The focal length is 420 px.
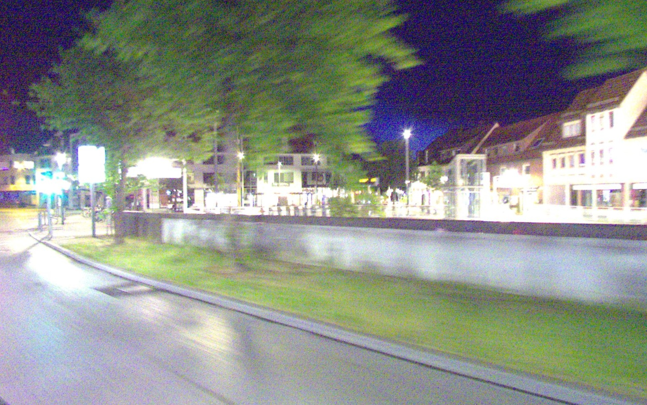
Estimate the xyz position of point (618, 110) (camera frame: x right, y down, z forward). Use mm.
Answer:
(23089, -7001, 32357)

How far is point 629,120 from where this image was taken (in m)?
32.3

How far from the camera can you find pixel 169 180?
5653cm

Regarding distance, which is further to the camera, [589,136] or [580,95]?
[580,95]

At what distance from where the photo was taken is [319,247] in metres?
8.75

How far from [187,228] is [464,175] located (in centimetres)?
2345

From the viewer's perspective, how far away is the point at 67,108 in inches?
500

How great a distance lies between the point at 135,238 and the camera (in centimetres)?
1346

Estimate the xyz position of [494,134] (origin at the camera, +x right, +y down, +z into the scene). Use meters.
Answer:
(21.87, -8.37, 52.98)

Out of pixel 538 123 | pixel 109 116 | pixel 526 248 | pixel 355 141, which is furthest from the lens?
pixel 538 123

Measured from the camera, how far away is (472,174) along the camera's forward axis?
32569 millimetres

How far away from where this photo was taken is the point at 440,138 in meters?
70.6

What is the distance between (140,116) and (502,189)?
44550 mm

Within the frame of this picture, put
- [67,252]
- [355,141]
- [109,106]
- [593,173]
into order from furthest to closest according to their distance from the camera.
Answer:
[593,173]
[109,106]
[67,252]
[355,141]

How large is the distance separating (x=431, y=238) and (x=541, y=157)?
1595 inches

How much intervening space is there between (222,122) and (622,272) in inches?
270

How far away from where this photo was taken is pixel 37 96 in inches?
537

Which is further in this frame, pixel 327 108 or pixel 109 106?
pixel 109 106

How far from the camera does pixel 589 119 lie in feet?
115

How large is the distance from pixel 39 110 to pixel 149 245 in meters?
5.32

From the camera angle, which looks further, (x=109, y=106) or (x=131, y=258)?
(x=109, y=106)

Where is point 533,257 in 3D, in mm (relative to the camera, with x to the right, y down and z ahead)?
(3004, 769, 5952)

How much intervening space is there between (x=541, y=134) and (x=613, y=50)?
4612 cm
